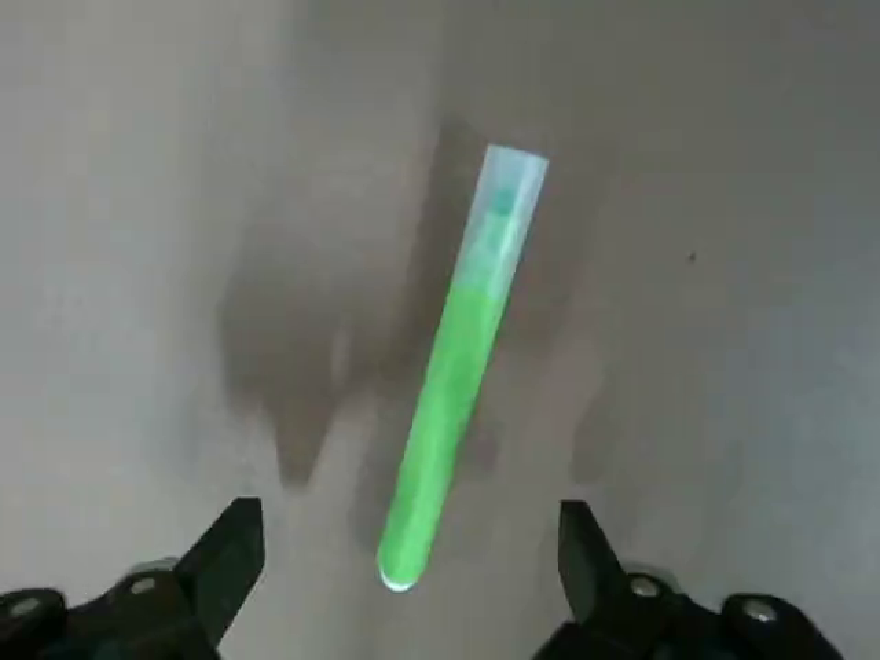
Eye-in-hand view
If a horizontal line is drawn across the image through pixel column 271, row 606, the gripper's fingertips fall above it.
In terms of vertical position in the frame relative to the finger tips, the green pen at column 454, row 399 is further up.
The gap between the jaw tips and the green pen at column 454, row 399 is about 4 centimeters.
